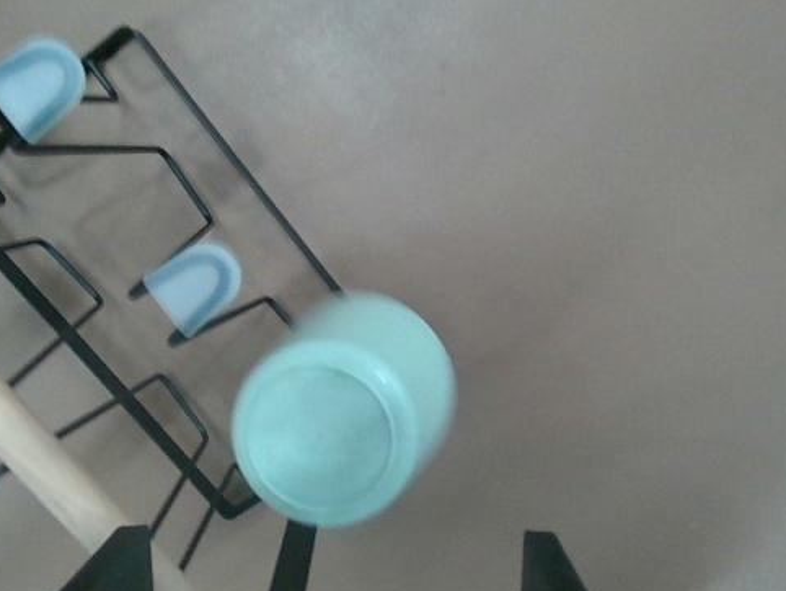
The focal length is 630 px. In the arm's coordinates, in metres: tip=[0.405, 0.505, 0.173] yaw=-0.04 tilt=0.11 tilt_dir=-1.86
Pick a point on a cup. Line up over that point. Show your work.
Cup: at (343, 430)
Going straight down, the gripper lands at: (352, 474)
Offset right in the picture ~ -0.003 m
Offset up in the picture ~ 0.015 m
Picture right, in the arm's axes = (cos(yaw), sin(yaw)) = (cos(-0.04), sin(-0.04)) = (0.999, -0.040)
Picture up, in the arm's axes = (-sin(yaw), cos(yaw)) = (0.040, 0.999)
Move = offset right * picture right + offset up * picture up = -0.003 * (0.999, -0.040) + 0.015 * (0.040, 0.999) = (-0.002, 0.015) m
Target = tip + move = (0.405, 0.505) + (-0.002, 0.015) = (0.403, 0.520) m
Distance to move = sqrt((-0.002)**2 + 0.015**2) = 0.015 m
Already lined up (within 0.02 m)? 0.015 < 0.02, so yes
